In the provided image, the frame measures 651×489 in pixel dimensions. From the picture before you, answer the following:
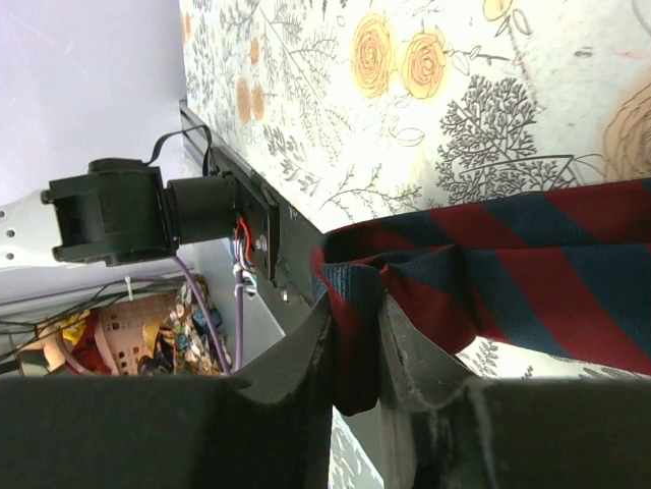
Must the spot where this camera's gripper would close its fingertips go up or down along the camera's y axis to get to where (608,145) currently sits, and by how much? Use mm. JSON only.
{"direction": "up", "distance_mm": 48}

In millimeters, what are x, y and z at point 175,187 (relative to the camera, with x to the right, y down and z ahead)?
(-134, -51, 407)

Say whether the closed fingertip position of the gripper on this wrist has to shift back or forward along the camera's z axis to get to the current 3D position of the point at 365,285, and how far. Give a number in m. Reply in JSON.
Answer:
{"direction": "back", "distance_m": 0.025}

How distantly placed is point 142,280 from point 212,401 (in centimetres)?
78.1

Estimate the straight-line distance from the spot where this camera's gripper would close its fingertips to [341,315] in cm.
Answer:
2.7

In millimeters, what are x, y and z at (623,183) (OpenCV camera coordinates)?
(80, -16, 111)

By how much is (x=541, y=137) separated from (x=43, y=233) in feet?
1.23

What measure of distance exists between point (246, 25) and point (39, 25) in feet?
1.18

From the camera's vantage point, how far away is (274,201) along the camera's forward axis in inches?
14.37

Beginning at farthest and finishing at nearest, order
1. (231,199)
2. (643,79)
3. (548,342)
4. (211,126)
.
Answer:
(211,126) > (231,199) > (548,342) > (643,79)

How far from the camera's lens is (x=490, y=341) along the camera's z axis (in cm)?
17.1

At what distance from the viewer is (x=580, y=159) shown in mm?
125

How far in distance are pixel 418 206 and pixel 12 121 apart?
60.8 centimetres

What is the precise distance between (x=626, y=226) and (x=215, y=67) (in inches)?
17.42

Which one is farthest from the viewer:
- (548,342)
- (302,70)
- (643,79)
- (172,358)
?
(172,358)

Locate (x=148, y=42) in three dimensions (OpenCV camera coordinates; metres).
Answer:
(-0.240, -0.275, 0.619)

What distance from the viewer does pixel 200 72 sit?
52.5 centimetres

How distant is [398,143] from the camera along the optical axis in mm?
205

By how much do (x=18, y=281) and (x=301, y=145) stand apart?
586mm

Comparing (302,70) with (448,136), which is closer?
(448,136)

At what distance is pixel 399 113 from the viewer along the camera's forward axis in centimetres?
20.1

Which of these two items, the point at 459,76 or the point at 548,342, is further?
the point at 459,76

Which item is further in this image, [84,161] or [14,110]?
[84,161]

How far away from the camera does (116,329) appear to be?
30.36 inches

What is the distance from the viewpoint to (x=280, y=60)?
0.31 metres

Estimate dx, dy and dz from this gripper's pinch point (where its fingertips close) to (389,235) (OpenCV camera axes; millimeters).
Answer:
(14, -23, 27)

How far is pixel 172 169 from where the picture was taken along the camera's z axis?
0.70 metres
